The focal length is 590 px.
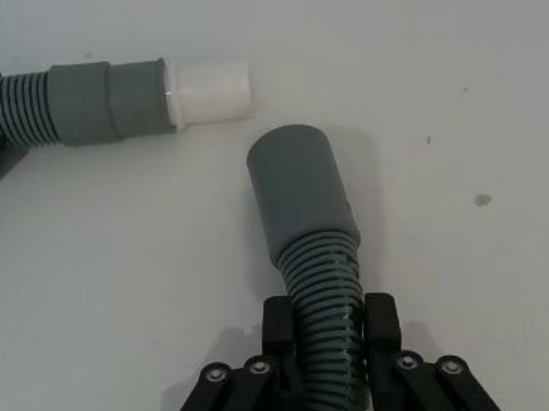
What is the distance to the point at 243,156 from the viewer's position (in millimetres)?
184

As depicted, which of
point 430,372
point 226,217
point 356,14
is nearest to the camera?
point 430,372

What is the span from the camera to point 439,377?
13.9cm

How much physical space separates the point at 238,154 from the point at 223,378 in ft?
0.237

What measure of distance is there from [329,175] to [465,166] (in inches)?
1.64

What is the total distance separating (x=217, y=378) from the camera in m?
0.142

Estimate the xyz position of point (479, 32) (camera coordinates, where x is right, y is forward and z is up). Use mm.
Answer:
(69, 200, 59)

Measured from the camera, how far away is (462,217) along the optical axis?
168 mm

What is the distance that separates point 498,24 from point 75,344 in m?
0.170

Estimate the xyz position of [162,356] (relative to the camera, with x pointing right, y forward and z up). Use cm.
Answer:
(-3.0, 15.6, -4.0)

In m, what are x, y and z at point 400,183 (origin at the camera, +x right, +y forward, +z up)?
(0.037, 0.174, 0.007)

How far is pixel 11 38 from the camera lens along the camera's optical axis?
217 millimetres

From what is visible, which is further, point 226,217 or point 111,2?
point 111,2

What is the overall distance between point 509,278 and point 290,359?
0.212 ft

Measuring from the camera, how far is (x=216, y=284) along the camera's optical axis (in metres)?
0.164

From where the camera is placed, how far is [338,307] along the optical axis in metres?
0.154

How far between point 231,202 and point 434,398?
3.19 inches

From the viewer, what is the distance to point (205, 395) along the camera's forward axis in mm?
138

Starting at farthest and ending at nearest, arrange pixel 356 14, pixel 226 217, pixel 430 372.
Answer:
pixel 356 14 > pixel 226 217 > pixel 430 372

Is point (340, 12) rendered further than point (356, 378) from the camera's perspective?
Yes

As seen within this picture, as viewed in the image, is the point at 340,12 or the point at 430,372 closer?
the point at 430,372

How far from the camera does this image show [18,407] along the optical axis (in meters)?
0.154

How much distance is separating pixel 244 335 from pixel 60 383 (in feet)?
0.166
